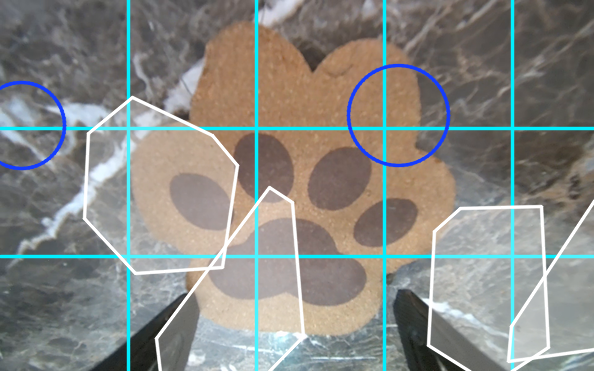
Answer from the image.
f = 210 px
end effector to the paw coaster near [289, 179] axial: 0.5 centimeters
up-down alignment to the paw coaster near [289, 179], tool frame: up: 5.5 centimeters
